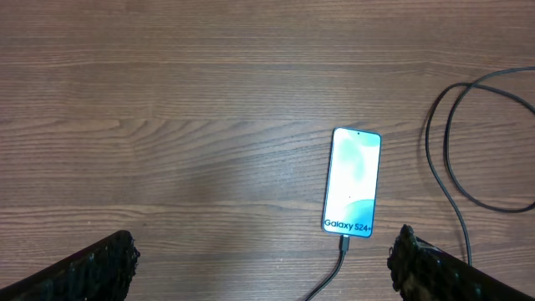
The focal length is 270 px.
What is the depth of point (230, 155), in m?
0.402
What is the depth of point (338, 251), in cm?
39.9
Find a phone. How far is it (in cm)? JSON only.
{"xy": [355, 150], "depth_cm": 41.3}
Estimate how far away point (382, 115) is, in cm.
43.3
